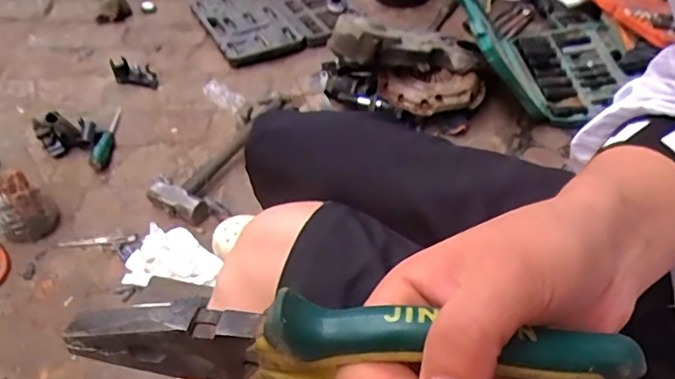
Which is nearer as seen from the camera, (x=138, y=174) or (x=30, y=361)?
(x=30, y=361)

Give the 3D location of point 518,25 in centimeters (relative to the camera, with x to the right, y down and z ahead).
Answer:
(47.4, -42.8, 140.3)

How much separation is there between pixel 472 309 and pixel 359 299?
0.648 feet

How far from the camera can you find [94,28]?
4.311 ft

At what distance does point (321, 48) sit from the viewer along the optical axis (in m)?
1.300

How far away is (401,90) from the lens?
1.093 meters

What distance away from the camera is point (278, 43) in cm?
131.8

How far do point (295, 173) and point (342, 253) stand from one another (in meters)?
0.084

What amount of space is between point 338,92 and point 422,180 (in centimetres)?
77.1

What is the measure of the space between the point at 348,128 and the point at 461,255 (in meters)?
0.246

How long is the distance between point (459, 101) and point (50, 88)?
2.797 ft

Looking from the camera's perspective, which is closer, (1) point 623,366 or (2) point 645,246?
(1) point 623,366

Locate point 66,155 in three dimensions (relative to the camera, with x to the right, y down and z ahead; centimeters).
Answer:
(-50.0, -6.2, 102.9)

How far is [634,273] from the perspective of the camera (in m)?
0.210

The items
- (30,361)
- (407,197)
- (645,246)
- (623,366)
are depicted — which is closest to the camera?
(623,366)

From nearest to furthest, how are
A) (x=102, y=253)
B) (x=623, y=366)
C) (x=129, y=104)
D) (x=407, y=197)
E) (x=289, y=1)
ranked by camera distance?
1. (x=623, y=366)
2. (x=407, y=197)
3. (x=102, y=253)
4. (x=129, y=104)
5. (x=289, y=1)

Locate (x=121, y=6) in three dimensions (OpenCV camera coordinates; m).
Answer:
(-0.540, -0.458, 1.401)

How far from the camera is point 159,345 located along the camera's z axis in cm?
18.9

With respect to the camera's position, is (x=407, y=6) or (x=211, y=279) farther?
(x=407, y=6)

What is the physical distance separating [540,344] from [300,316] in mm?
80

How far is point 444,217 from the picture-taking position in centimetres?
40.0

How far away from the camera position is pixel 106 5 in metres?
1.367

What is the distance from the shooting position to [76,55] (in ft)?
4.049
